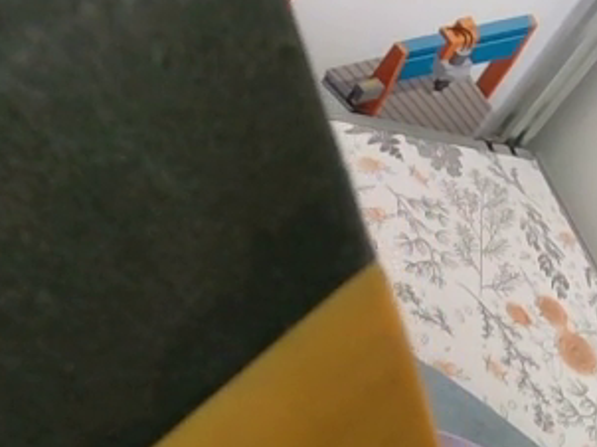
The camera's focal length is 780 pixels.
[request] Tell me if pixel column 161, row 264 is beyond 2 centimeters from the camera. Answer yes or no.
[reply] Yes.
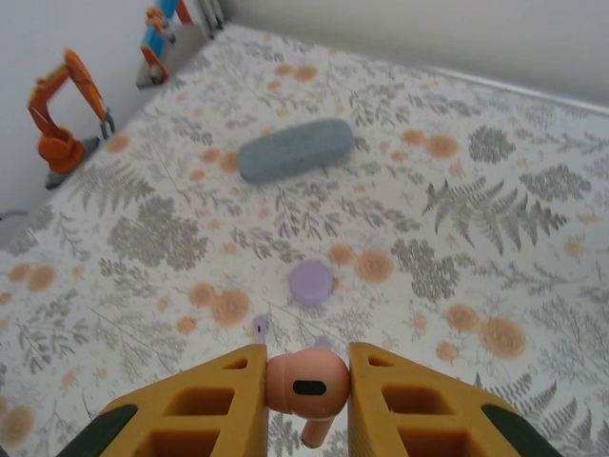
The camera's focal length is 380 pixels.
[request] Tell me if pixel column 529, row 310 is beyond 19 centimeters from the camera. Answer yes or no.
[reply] Yes.
